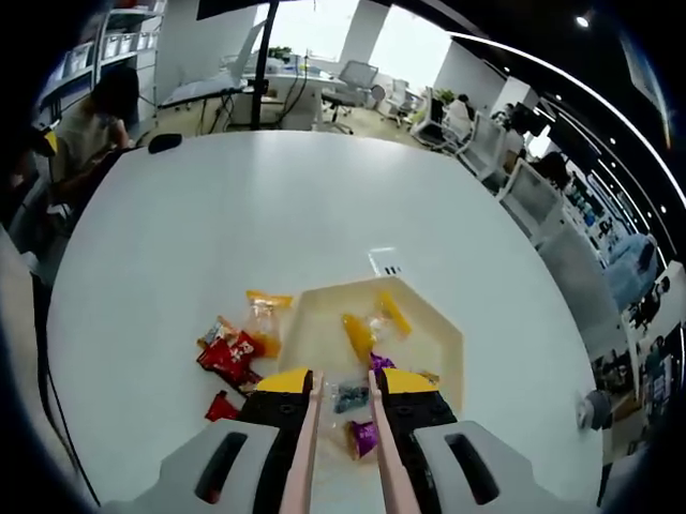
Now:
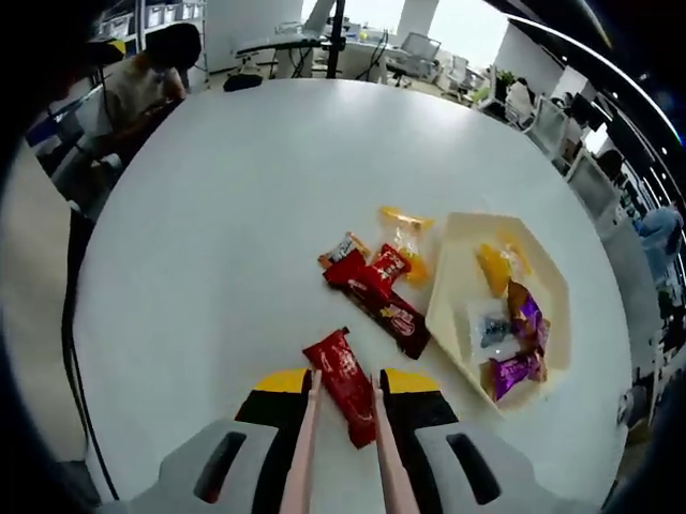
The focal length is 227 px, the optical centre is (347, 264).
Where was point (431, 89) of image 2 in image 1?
[370, 115]
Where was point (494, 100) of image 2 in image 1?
[430, 122]
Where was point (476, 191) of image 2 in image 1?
[362, 246]
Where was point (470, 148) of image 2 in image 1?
[369, 193]
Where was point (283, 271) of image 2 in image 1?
[175, 352]
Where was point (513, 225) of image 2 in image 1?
[391, 284]
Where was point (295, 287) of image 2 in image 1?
[183, 364]
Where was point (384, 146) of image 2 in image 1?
[268, 214]
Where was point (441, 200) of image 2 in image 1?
[314, 268]
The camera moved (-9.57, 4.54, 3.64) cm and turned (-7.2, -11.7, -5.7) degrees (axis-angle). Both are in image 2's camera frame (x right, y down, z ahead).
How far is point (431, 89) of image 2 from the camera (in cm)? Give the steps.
In image 1: (370, 115)
Lens distortion: too large to triangulate
Depth by eye ~ 293.8 cm
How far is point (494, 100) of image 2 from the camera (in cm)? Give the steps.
In image 1: (430, 122)
Lens distortion: too large to triangulate
Depth by eye ~ 131.2 cm
